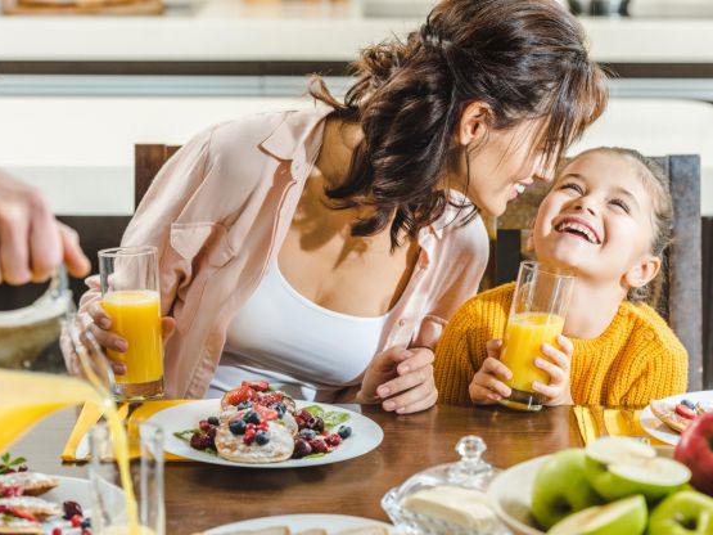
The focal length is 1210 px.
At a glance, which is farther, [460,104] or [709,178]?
[709,178]

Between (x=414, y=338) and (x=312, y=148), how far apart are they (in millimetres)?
368

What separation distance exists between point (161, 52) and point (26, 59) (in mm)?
472

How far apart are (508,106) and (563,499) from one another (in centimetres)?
86

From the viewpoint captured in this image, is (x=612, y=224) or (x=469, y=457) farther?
(x=612, y=224)

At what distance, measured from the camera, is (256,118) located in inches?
78.5

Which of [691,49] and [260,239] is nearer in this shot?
[260,239]

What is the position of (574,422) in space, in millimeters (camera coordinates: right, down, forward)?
(293, 208, 1619)

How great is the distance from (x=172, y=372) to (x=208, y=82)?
7.22ft

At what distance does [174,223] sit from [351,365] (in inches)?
14.8

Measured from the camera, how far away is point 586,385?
6.52 ft

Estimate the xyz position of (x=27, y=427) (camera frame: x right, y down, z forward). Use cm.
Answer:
(-29, 14, 108)

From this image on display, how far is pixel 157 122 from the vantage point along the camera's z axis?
9.94 ft

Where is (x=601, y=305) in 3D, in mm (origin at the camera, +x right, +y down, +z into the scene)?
(413, 64, 2029)

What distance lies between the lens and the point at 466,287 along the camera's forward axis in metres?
2.11

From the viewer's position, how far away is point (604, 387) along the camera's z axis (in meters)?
1.99

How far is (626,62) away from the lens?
160 inches

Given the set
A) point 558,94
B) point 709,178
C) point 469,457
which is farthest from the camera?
point 709,178

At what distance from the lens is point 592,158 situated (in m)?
2.01

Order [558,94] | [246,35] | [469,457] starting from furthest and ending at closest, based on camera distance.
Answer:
[246,35] > [558,94] > [469,457]

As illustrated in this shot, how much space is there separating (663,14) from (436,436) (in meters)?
3.15

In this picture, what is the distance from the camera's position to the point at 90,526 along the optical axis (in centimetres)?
123

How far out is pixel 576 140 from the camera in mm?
2013
